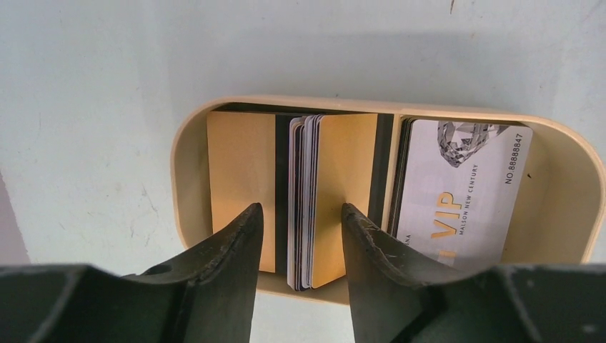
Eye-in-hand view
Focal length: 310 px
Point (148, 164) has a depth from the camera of 0.204m.
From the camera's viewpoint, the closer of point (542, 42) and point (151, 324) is point (151, 324).
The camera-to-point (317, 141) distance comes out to 0.127m.
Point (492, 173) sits 0.146m from the camera.
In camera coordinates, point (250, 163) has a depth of 0.141m.
